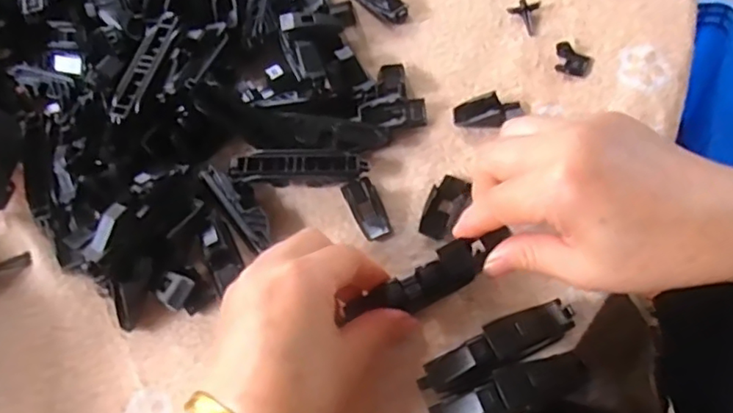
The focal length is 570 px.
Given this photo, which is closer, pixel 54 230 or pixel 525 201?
pixel 525 201

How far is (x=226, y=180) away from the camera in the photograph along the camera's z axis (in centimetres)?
34.4

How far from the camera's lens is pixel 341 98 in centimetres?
36.5

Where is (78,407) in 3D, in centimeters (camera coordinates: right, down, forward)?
(-15.4, 10.7, 30.5)

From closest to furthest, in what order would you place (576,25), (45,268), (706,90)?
(45,268), (576,25), (706,90)

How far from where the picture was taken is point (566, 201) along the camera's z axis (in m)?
0.234

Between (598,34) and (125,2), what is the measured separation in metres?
0.314

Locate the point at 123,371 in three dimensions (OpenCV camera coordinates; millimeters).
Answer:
(-133, 90, 311)

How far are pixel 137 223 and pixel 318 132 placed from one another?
0.118m

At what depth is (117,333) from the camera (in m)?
0.323

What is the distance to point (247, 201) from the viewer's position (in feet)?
1.143

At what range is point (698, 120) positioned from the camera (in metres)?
1.023

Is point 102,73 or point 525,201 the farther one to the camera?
point 102,73

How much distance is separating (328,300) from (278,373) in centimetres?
3.9

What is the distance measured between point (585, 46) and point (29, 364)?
0.386 meters

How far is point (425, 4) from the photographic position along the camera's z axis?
40.9 cm

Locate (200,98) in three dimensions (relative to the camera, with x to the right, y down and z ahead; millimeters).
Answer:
(-101, -66, 349)

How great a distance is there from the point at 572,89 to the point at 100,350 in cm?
31.8

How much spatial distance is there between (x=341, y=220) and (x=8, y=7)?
0.915ft

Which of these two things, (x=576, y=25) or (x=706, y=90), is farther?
(x=706, y=90)

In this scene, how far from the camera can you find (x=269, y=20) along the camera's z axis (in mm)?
395

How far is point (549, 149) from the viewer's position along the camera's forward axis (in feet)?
0.804

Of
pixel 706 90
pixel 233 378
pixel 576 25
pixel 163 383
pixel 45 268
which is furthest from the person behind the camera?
pixel 706 90
